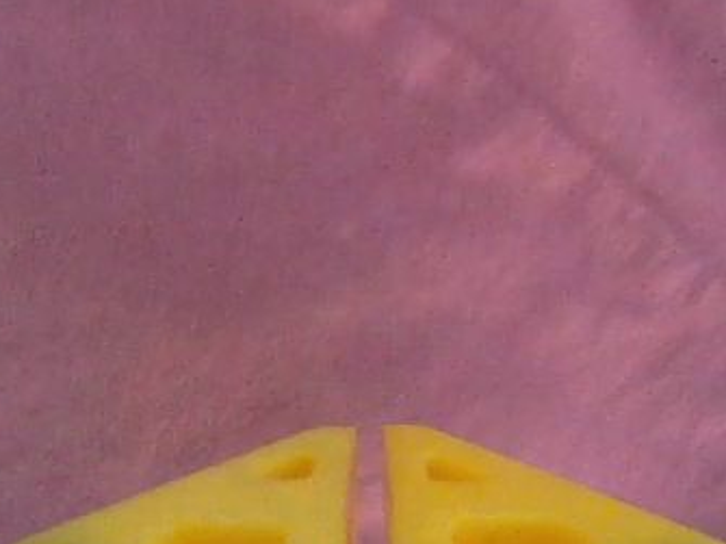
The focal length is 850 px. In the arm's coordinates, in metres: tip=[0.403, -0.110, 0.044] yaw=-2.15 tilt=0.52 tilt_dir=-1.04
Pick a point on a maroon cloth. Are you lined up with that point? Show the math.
Maroon cloth: pixel (363, 31)
Going straight down, the gripper lands at: (322, 408)
Error right in the picture: about 0.005 m
Error up in the picture: about 0.052 m
Picture right, in the arm's axes = (cos(yaw), sin(yaw)) = (cos(-2.15), sin(-2.15)) = (-0.547, -0.837)
Picture up, in the arm's axes = (-sin(yaw), cos(yaw)) = (0.837, -0.547)
Move = error right * picture right + error up * picture up = 0.005 * (-0.547, -0.837) + 0.052 * (0.837, -0.547) = (0.041, -0.033) m
Goal = tip + move = (0.403, -0.110) + (0.041, -0.033) = (0.444, -0.143) m
Distance to move = sqrt(0.041^2 + (-0.033)^2) = 0.053 m
Lined up (within 0.02 m)? 0.053 >= 0.02, so no
